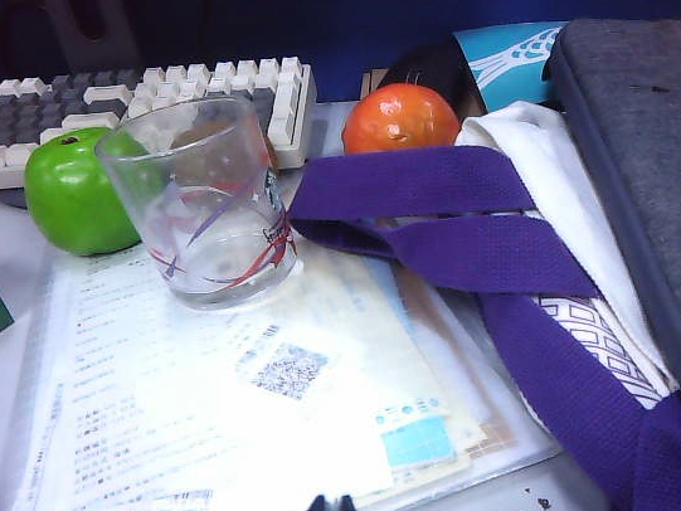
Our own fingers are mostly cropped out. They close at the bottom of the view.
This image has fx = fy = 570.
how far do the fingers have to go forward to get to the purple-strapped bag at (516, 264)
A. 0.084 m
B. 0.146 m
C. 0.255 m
B

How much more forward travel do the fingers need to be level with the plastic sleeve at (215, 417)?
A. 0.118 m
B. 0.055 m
A

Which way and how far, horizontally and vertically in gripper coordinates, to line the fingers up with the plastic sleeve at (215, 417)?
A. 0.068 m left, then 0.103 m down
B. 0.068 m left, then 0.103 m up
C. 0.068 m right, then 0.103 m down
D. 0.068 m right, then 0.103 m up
A

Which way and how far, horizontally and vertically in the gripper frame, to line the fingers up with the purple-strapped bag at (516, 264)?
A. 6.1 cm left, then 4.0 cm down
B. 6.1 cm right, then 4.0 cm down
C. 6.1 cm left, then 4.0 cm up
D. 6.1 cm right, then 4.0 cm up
B

